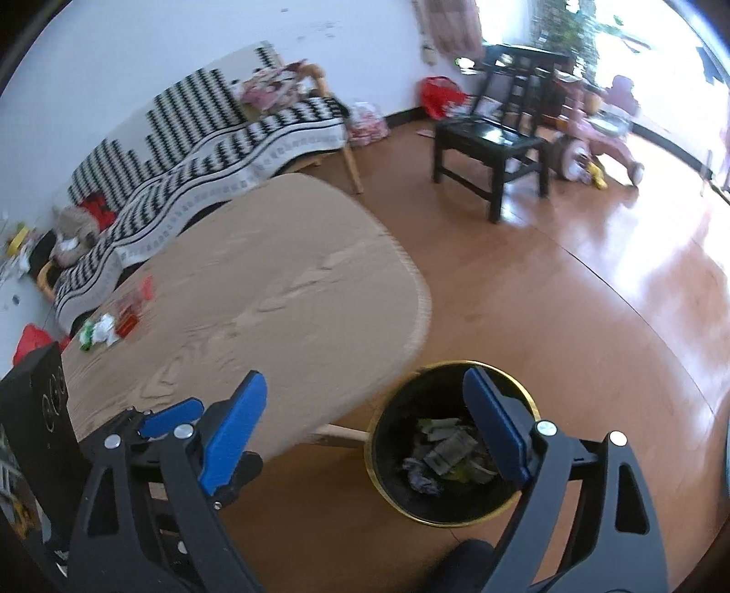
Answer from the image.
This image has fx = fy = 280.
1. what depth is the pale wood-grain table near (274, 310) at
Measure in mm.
I'd estimate 299 mm.
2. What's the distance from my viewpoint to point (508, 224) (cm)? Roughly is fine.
Around 92 cm.
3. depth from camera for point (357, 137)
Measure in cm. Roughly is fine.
Around 161 cm.
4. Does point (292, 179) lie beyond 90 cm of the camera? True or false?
false
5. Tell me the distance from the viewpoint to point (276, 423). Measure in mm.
It's roughly 216 mm from the lens.
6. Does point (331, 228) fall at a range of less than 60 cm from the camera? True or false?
true
